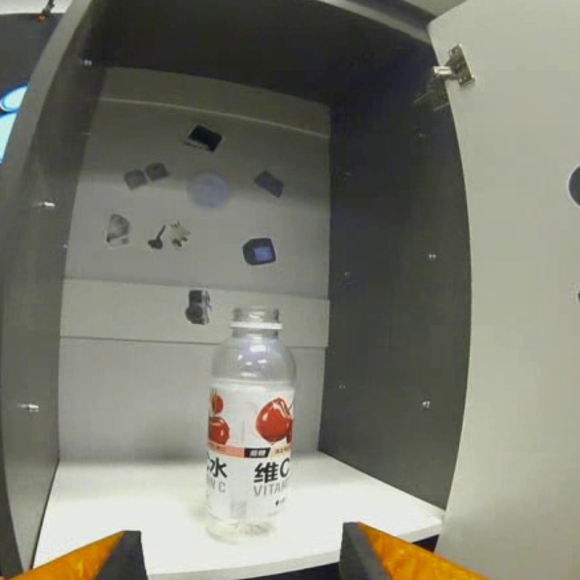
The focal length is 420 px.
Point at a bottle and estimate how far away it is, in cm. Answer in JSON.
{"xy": [248, 426], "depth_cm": 28.9}
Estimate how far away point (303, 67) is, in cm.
46.5
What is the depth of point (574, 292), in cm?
22.1
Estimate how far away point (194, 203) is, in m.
0.539
